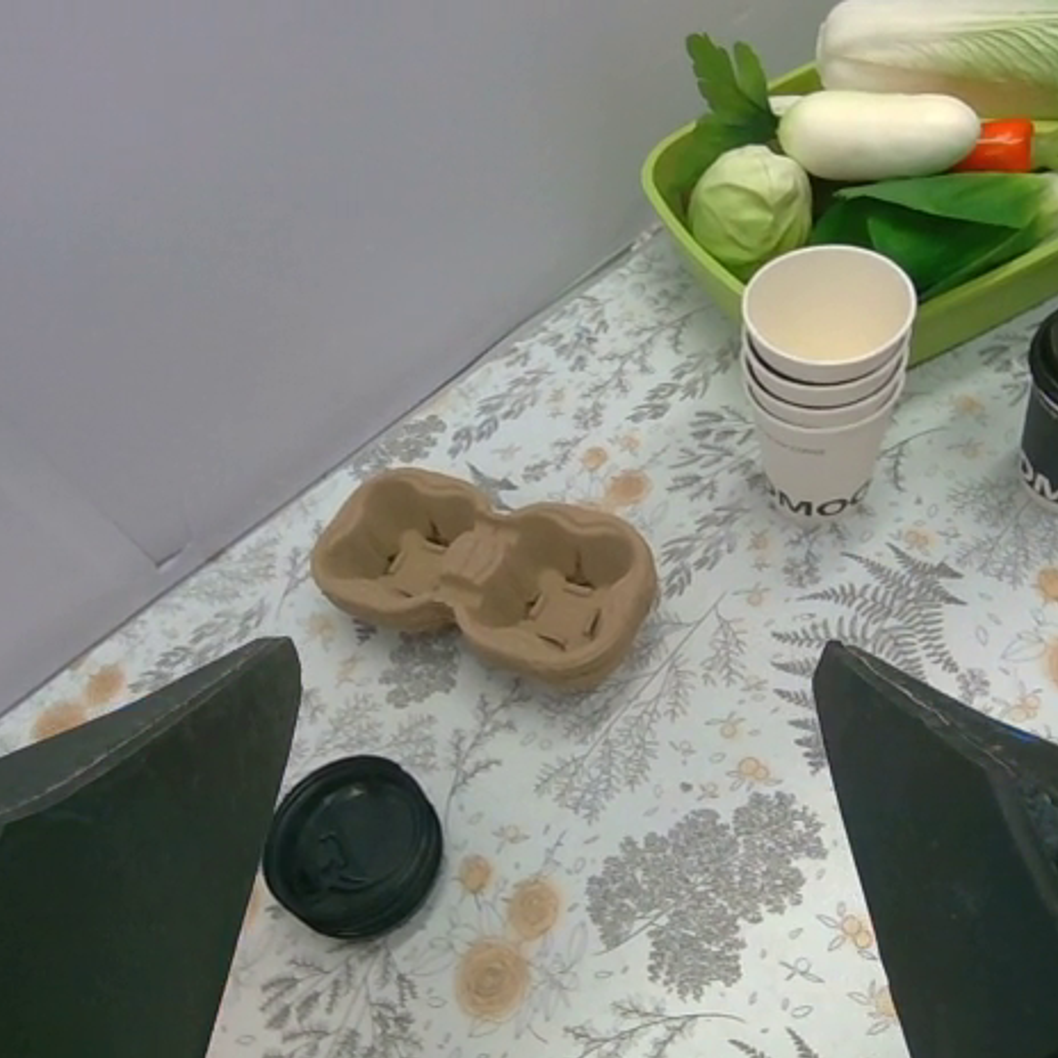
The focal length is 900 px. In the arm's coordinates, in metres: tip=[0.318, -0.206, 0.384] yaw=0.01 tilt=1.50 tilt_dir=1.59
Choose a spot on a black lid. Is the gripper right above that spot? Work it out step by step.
Black lid: pixel (352, 849)
Spot straight below the gripper: (693, 1014)
Gap right in the image ≈ -0.174 m
Gap up in the image ≈ 0.079 m
Image right, in the arm's axes = (cos(yaw), sin(yaw)) = (cos(0.01), sin(0.01)) = (1.000, 0.010)
Image up, in the arm's axes = (-sin(yaw), cos(yaw)) = (-0.010, 1.000)
Move = gap right × image right + gap up × image up = -0.174 × (1.000, 0.010) + 0.079 × (-0.010, 1.000) = (-0.175, 0.077) m
New position = tip + move = (0.318, -0.206) + (-0.175, 0.077) = (0.143, -0.129) m
Distance to move = √((-0.175)² + 0.077²) = 0.191 m
Lined up (within 0.02 m)? 0.191 ≥ 0.02, so no
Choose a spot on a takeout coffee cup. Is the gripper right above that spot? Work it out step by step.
Takeout coffee cup: pixel (828, 313)
Spot straight below the gripper: (693, 1014)
Gap right in the image ≈ 0.106 m
Gap up in the image ≈ 0.309 m
Image right, in the arm's axes = (cos(yaw), sin(yaw)) = (cos(0.01), sin(0.01)) = (1.000, 0.010)
Image up, in the arm's axes = (-sin(yaw), cos(yaw)) = (-0.010, 1.000)
Move = gap right × image right + gap up × image up = 0.106 × (1.000, 0.010) + 0.309 × (-0.010, 1.000) = (0.103, 0.310) m
New position = tip + move = (0.318, -0.206) + (0.103, 0.310) = (0.421, 0.104) m
Distance to move = √(0.103² + 0.310²) = 0.327 m
Lined up (within 0.02 m)? 0.327 ≥ 0.02, so no
